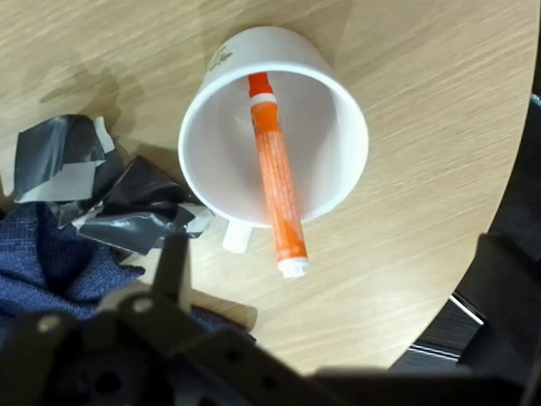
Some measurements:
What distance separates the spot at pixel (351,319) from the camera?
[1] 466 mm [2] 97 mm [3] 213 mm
1
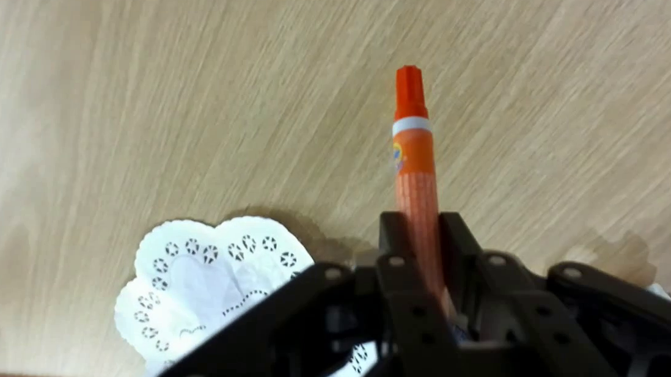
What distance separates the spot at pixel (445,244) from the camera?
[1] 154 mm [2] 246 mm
1
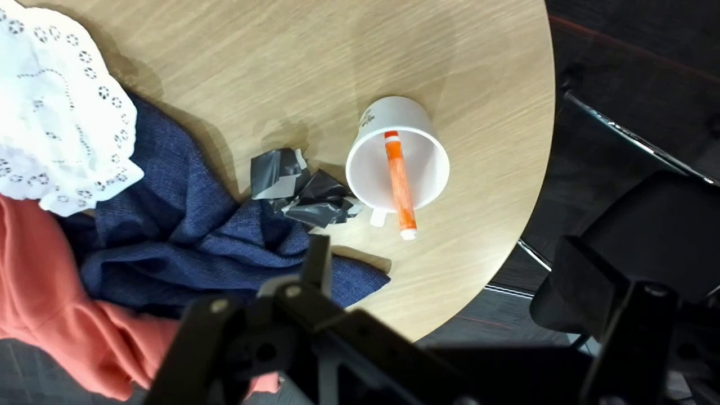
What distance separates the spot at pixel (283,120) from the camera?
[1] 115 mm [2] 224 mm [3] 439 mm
3
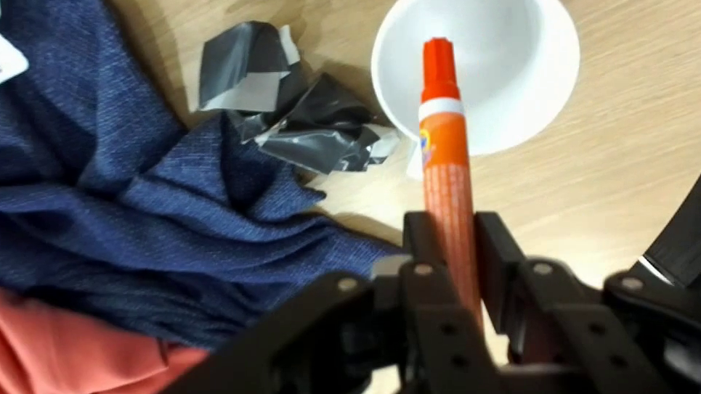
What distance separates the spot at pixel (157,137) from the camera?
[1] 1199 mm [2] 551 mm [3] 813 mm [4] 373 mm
4
